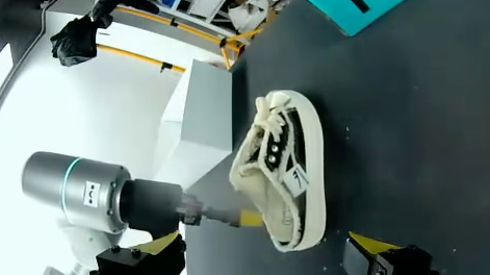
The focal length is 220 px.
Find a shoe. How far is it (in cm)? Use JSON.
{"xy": [279, 163], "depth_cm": 29.0}
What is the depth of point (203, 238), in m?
0.62
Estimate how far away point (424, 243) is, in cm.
17.7
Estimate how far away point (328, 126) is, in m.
0.33
